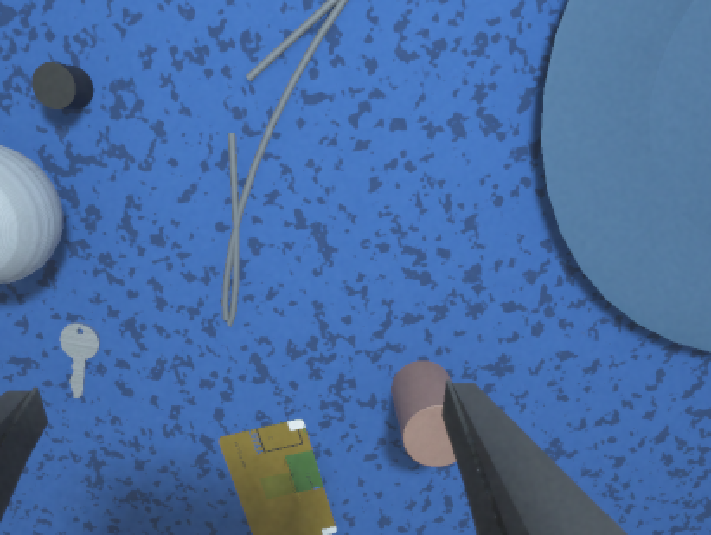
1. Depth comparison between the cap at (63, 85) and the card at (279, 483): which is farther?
card
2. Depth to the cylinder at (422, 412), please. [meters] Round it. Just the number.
0.29
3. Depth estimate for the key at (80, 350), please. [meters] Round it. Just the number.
0.32
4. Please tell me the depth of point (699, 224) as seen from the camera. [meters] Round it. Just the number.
0.32
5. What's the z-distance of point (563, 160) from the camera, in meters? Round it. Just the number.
0.30
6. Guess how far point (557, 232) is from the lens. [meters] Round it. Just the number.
0.33
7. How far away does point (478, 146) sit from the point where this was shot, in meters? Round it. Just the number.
0.31
